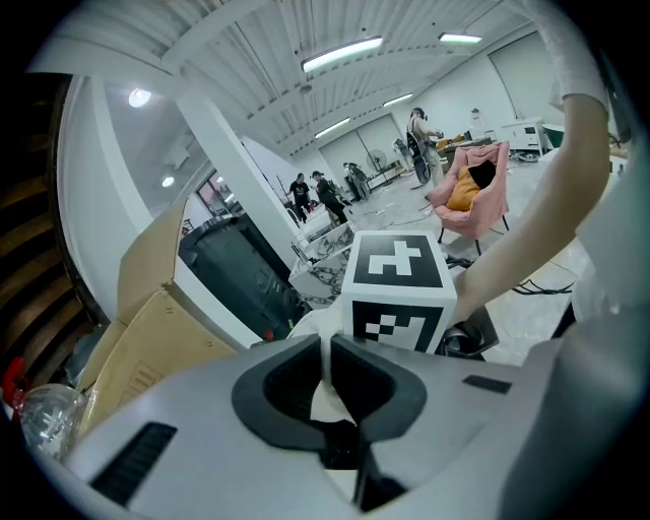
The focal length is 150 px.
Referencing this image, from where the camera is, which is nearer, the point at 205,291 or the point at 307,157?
the point at 205,291

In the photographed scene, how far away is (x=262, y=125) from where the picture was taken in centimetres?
238.5

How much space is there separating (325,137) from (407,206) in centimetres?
418.1

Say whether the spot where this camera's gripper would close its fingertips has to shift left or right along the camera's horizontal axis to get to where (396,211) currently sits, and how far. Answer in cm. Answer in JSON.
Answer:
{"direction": "right", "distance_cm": 142.0}

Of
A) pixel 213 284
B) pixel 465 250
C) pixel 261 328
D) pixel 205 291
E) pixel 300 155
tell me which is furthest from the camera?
pixel 300 155

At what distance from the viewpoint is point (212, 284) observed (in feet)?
2.376

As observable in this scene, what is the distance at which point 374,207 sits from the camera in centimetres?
365.9

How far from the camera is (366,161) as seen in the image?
486.2 centimetres

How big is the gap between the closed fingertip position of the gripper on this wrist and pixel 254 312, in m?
0.872

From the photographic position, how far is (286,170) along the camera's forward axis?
17.514 feet

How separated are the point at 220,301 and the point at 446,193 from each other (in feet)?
6.294

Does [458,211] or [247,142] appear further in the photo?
[247,142]

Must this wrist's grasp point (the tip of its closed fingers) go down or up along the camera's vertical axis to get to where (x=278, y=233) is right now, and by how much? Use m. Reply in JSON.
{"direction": "up", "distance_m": 0.284}

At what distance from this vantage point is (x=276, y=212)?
1.167 metres

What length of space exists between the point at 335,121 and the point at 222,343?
18.657ft

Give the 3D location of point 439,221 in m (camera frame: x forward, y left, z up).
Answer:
(1.747, -1.561, 0.522)

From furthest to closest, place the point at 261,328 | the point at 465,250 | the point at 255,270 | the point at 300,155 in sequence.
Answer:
the point at 300,155 > the point at 465,250 > the point at 255,270 > the point at 261,328

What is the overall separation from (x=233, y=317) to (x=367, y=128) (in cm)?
636.7

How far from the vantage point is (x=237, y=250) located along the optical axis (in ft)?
2.999

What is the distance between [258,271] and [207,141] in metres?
1.163

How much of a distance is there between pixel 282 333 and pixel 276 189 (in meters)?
5.959

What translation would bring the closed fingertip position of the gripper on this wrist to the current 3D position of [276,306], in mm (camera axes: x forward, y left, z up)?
(865, 320, -252)

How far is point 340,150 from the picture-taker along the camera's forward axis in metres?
4.773

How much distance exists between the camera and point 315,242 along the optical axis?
117.4 cm

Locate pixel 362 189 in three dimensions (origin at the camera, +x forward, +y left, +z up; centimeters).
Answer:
(456.0, -123.2, 227.9)

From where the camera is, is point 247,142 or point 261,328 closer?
point 261,328

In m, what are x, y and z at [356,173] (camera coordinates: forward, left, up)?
(4.318, -1.038, 2.717)
